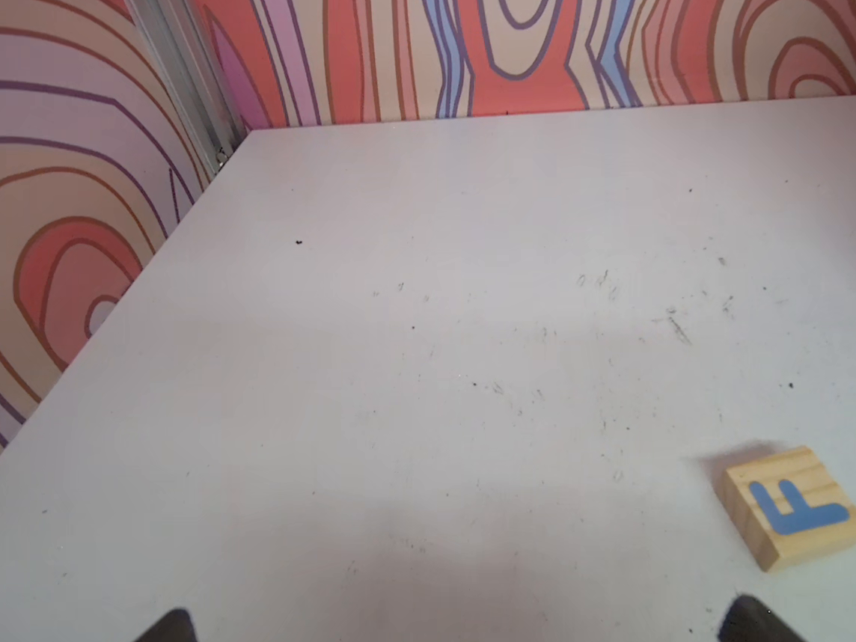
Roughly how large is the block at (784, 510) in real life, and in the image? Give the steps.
Actual size ≈ 3.2 cm
Opposite edges: (742, 536), (834, 480)
Apparent size = √((834 − 742)² + (536 − 480)²) = 108 px
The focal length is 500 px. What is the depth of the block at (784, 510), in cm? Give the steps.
Distance from the camera = focal length × actual size / apparent size = 500 × 3.2 / 108 = 14.8 cm
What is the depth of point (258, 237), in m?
0.315
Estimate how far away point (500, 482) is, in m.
0.190
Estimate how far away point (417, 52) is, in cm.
38.7
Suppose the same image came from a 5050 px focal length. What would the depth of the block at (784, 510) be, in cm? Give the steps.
Distance from the camera = focal length × actual size / apparent size = 5050 × 3.2 / 108 = 149.6 cm
